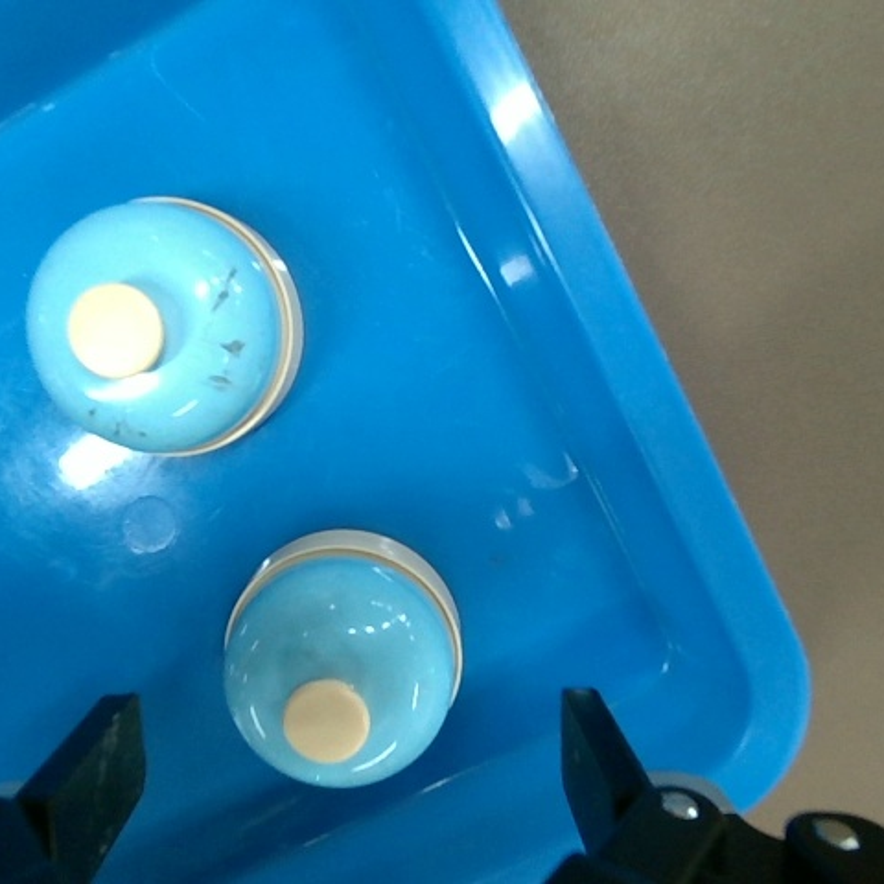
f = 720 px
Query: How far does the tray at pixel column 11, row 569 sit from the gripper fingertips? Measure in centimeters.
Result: ~10.9 centimeters.
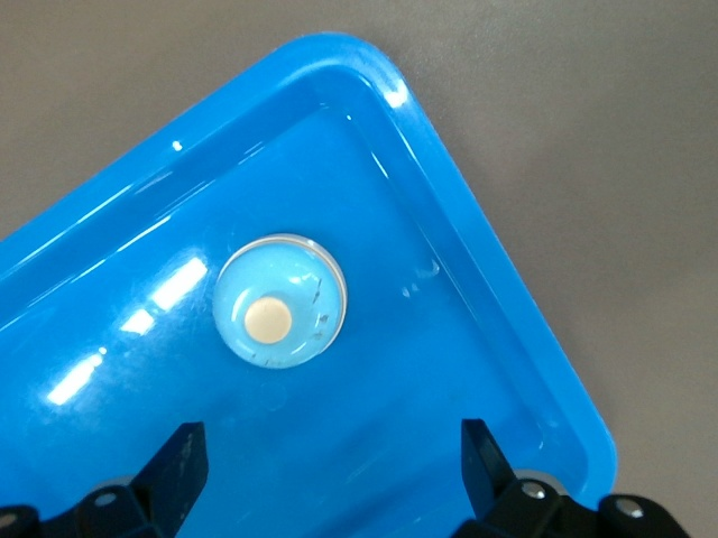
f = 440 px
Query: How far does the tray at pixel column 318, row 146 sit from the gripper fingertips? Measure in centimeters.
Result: ~13.0 centimeters.
